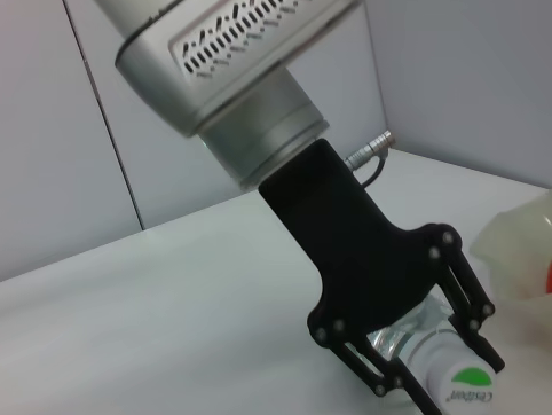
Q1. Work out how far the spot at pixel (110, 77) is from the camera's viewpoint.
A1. 83.5 cm.

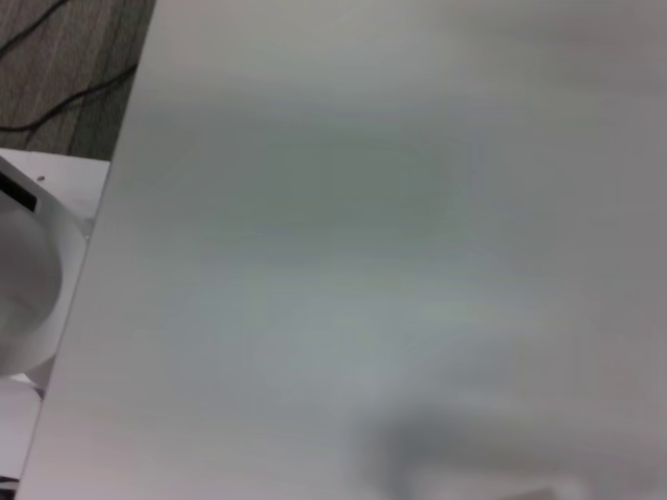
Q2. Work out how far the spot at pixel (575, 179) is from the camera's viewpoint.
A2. 24.8 cm.

